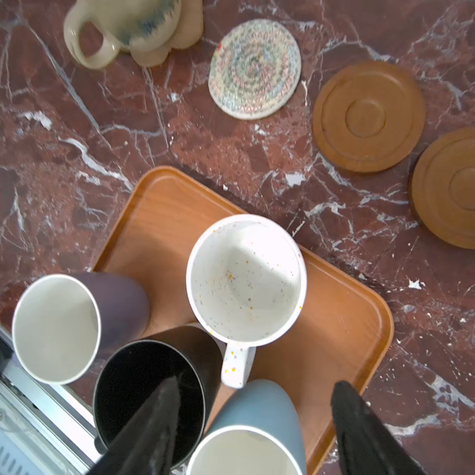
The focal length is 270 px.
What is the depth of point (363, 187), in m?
0.280
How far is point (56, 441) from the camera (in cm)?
31.8
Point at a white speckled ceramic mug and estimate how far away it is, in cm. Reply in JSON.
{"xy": [245, 280], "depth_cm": 28.1}
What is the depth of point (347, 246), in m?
0.279
